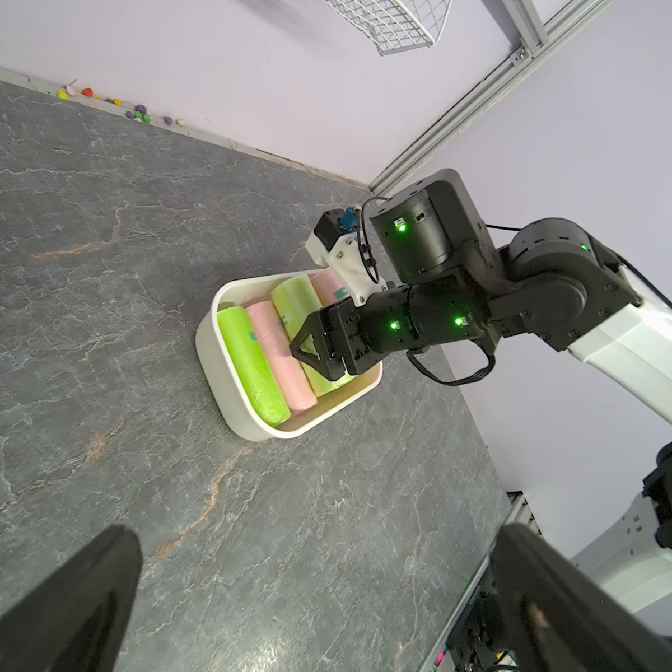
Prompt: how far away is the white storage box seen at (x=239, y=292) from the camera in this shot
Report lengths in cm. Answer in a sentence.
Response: The white storage box seen at (x=239, y=292) sits about 40.8 centimetres away.

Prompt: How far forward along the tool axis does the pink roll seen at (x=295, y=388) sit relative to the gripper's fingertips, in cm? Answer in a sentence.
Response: It's 28.3 centimetres.

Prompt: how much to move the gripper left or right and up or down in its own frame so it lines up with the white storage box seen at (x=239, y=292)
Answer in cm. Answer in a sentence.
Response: The in-plane displacement from the gripper axis to the white storage box seen at (x=239, y=292) amounts to 7.4 centimetres left and 6.1 centimetres down.

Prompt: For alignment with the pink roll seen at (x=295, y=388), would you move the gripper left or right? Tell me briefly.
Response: Left!

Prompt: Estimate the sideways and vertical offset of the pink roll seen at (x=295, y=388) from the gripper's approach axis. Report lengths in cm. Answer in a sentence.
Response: The in-plane displacement from the gripper axis to the pink roll seen at (x=295, y=388) amounts to 1.4 centimetres left and 15.2 centimetres down.

